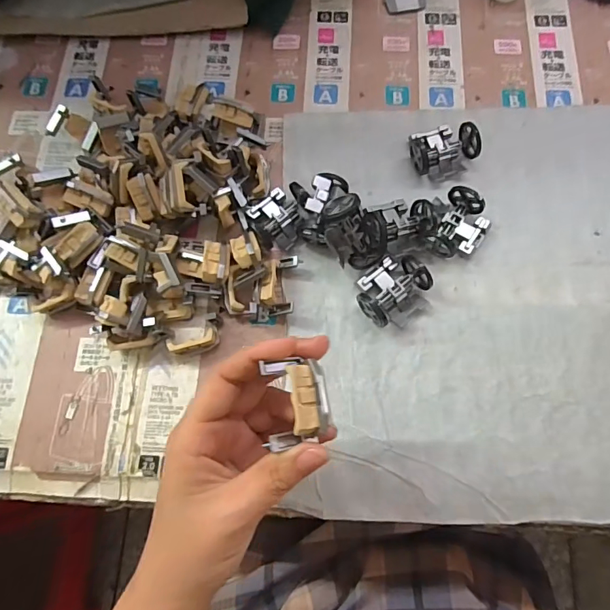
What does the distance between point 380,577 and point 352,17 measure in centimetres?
47.7

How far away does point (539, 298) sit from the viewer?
314mm

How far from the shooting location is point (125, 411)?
30.7 centimetres

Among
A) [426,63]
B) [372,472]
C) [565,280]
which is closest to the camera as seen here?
[372,472]

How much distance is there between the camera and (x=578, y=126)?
1.145 ft

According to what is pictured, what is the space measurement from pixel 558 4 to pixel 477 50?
90 mm

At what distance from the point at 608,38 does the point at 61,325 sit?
1.648 feet

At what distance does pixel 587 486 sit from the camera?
0.280 m

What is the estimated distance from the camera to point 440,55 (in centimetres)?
37.8

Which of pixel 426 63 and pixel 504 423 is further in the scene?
pixel 426 63

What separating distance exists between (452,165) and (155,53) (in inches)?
10.82

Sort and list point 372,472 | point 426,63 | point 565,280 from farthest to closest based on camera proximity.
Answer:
point 426,63 > point 565,280 > point 372,472

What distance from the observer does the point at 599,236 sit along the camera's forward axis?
32.4 centimetres

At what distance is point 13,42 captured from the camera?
399 millimetres

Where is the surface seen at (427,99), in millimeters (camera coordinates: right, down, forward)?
(102, -172, 366)

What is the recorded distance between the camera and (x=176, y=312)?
1.041ft

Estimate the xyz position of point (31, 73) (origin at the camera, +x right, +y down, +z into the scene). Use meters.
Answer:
(-0.237, -0.201, 0.389)

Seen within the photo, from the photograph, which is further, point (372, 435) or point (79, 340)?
point (79, 340)

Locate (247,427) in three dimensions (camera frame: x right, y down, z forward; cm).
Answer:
(-3.0, 6.5, 24.3)

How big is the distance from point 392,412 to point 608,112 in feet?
0.982

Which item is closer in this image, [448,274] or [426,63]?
[448,274]

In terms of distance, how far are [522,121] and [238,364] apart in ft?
0.997

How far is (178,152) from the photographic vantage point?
31.6 centimetres
